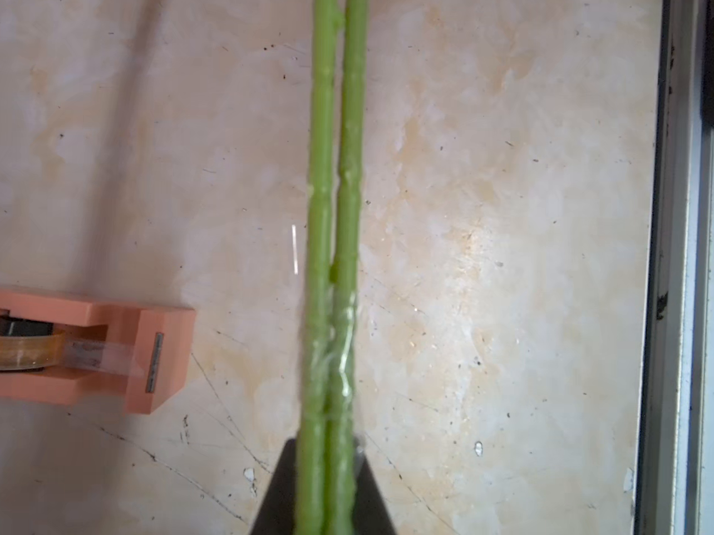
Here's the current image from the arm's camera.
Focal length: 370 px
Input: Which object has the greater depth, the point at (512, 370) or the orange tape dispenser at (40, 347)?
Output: The point at (512, 370)
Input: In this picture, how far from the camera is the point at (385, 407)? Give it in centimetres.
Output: 24.1 cm
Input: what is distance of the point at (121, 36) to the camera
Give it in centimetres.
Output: 22.5 cm
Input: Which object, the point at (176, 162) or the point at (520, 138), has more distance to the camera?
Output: The point at (520, 138)
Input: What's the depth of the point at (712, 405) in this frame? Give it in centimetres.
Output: 28.0 cm
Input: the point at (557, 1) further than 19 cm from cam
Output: Yes
